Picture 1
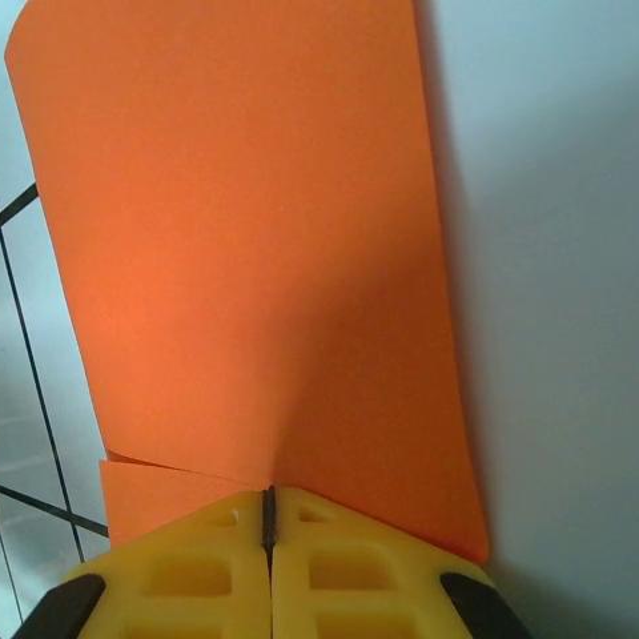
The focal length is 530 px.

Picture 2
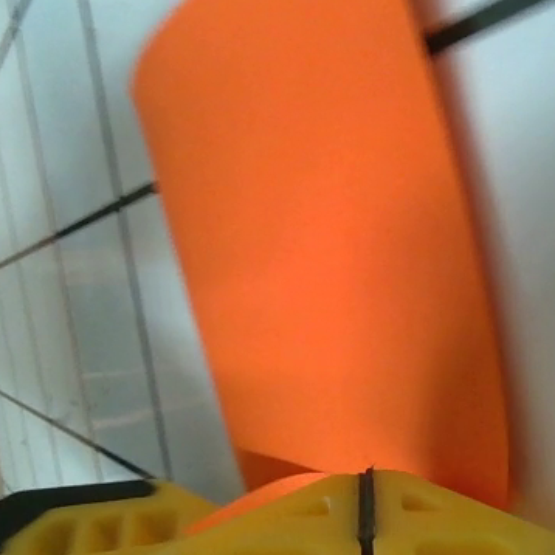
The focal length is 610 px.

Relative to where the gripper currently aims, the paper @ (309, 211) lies one centimetre to the left and three centimetres up.
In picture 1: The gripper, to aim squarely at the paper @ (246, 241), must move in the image up.
